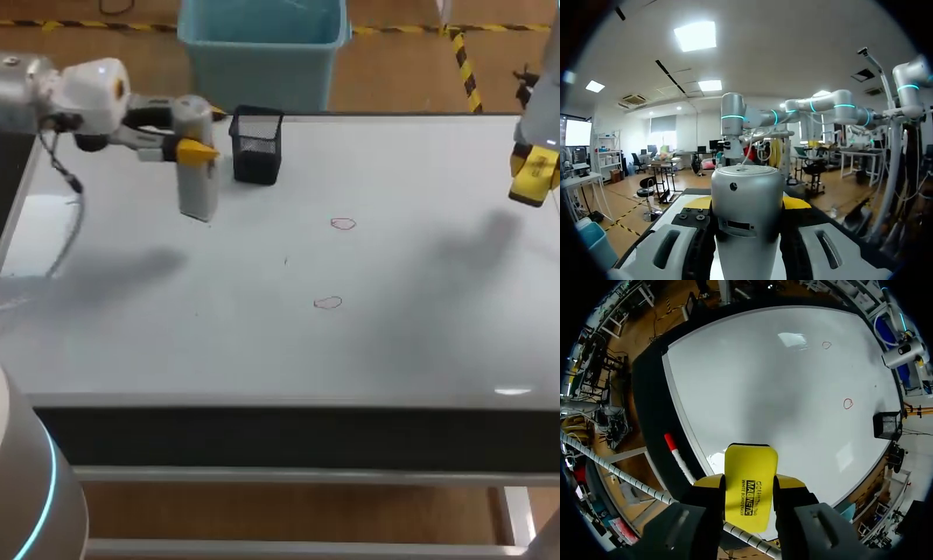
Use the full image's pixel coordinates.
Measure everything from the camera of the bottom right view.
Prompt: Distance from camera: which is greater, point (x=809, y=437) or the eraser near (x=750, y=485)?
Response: Point (x=809, y=437) is the farther one.

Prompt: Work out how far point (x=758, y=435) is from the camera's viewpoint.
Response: Maybe 22.3 cm.

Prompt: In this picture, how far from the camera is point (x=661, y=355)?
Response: That's 21.5 cm.

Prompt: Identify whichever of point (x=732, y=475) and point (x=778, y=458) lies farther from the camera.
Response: Point (x=778, y=458) is the farther one.

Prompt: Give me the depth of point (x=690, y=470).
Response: Point (x=690, y=470) sits about 22.3 cm away.

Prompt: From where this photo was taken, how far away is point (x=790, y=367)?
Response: Approximately 22.3 cm.

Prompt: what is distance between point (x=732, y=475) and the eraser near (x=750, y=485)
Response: Roughly 1.8 cm.

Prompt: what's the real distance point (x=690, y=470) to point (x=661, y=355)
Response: Best guess: 28.4 cm.

